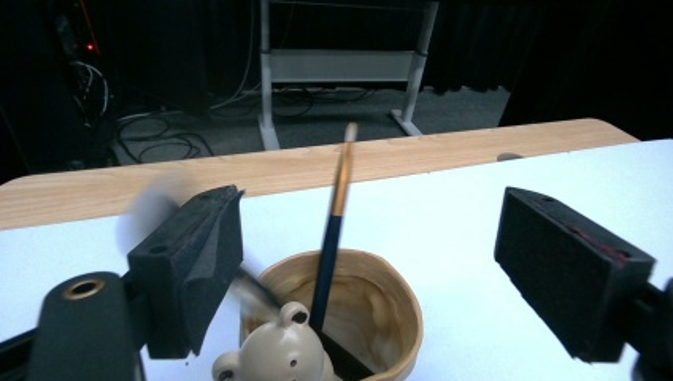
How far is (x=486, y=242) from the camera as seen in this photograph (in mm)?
346

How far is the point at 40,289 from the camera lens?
26.9 centimetres
